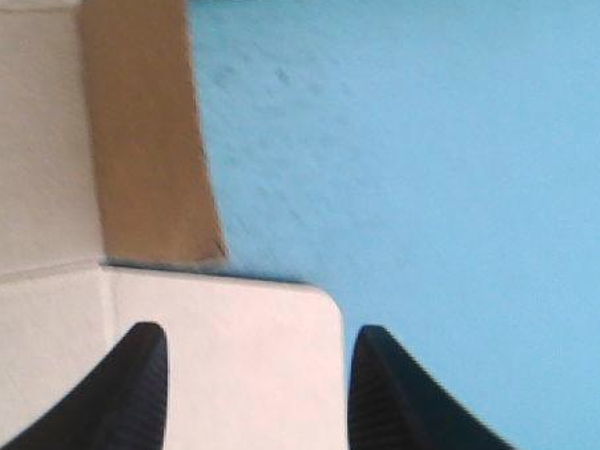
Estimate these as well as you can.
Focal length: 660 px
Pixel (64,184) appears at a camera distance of 22 centimetres.
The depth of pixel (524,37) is 30 centimetres.
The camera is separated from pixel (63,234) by 23 centimetres.
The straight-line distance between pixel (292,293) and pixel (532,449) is 17 centimetres.
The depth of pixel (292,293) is 28 centimetres.
